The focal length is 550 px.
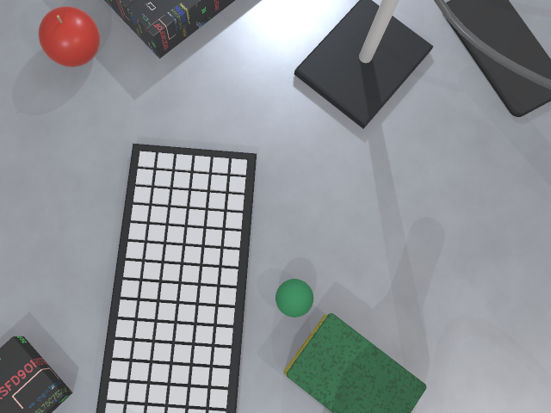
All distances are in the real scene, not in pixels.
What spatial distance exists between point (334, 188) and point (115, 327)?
26.2 centimetres

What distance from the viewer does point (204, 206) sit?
0.55m

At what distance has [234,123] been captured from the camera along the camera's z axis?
592mm

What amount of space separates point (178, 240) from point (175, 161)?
0.08m

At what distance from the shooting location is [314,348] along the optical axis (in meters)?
0.51

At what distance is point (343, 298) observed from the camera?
0.56 metres

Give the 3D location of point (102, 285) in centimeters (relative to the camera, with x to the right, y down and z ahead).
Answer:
(-17.3, 7.9, 54.3)

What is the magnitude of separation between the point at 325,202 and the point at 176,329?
0.20 metres

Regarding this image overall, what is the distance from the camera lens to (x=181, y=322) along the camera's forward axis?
526 mm

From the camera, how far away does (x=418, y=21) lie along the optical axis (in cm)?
63.6

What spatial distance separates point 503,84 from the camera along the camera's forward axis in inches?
24.16

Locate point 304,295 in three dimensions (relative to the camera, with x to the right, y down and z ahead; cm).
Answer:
(2.7, 8.5, 51.8)

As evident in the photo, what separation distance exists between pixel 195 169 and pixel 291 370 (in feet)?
0.72

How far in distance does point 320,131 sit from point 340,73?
0.07m

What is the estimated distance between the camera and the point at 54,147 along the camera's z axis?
0.57 meters

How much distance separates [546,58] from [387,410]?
1.402 feet

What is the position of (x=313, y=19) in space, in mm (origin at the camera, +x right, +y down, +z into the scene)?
(44, -215, 628)

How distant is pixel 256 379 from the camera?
531 millimetres
